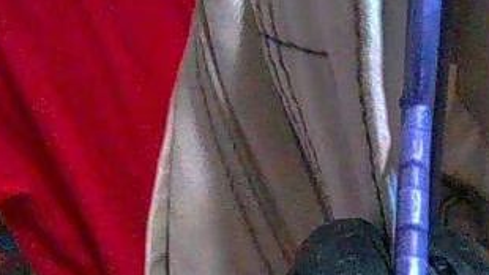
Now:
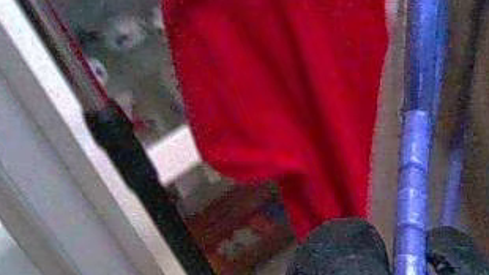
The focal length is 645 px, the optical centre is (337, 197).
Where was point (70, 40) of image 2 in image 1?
out of view
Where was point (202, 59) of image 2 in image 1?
out of view
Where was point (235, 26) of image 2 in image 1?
out of view
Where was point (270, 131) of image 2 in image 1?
out of view
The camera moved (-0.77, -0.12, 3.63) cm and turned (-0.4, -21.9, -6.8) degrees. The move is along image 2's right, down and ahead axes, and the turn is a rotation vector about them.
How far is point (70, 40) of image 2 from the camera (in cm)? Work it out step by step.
Match in image 1: out of view, so can't triangulate
Depth ~ 43.0 cm
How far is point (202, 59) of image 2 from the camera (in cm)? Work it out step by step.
Match in image 1: out of view, so can't triangulate
Depth ~ 60.0 cm
